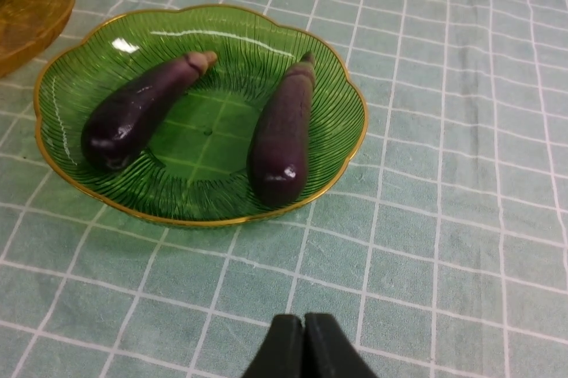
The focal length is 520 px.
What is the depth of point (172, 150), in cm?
41.5
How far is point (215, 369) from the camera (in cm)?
31.3
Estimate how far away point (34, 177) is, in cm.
38.6
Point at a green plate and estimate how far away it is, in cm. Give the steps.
Pixel: (184, 185)
Edges: (36, 129), (365, 104)
Apparent size = sqrt((365 - 36)^2 + (129 - 104)^2) = 330 px
True size: about 24.7 cm
Distance = focal length * true size / apparent size = 520 * 24.7 / 330 = 38.9 cm
